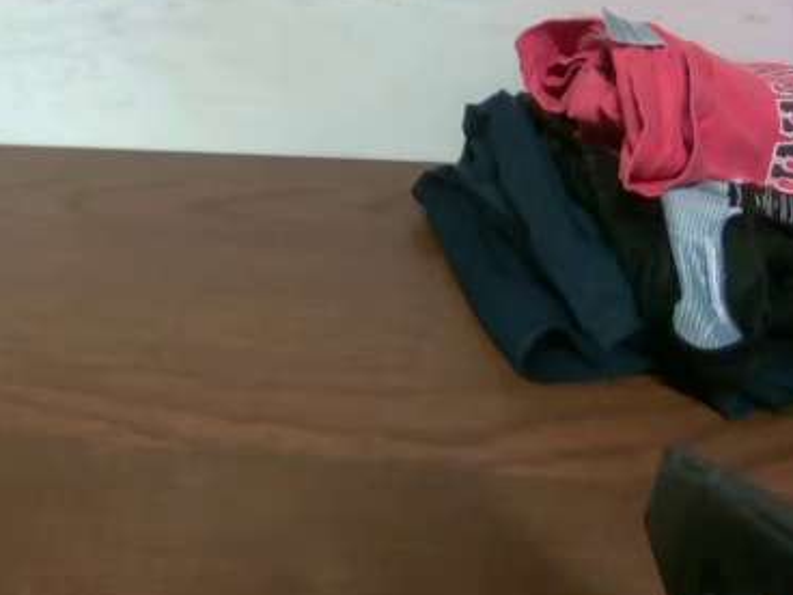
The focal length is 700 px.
- For the quickest grab of the red cloth located at (705, 117), should the gripper parked at the left or right edge of the picture be used?
- Right.
- Where would you grab the dark cloth located at (533, 264), its right or left side, to pull it in toward the middle of the image?
- Left.
- Compared with the right side of the image, does the left side show more or less of the dark cloth located at (533, 264)?
- Less.
